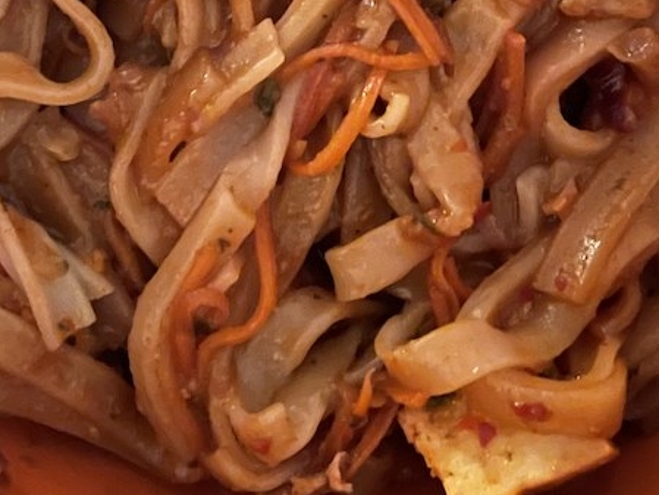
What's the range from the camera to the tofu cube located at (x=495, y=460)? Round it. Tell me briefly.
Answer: It's 0.26 m away.
